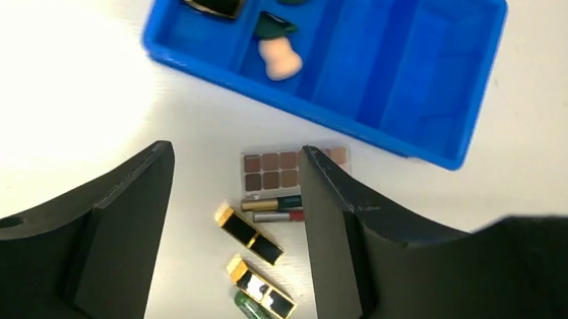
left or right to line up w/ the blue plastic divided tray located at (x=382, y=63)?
right

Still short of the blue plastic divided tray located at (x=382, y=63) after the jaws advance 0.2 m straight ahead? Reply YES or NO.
YES

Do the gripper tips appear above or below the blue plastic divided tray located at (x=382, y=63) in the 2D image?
below

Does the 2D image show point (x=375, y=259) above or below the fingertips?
below

